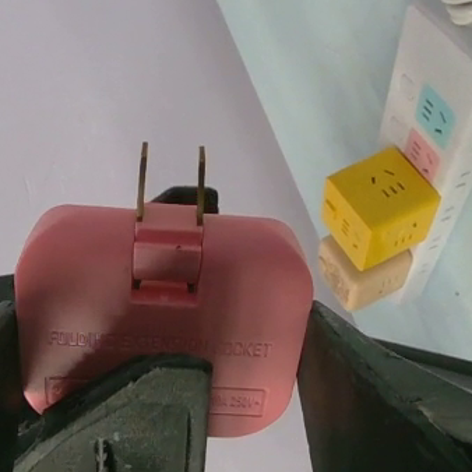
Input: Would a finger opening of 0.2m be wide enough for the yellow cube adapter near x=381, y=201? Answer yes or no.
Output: Yes
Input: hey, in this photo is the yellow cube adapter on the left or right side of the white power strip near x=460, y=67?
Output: left
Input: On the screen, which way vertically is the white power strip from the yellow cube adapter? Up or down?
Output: up
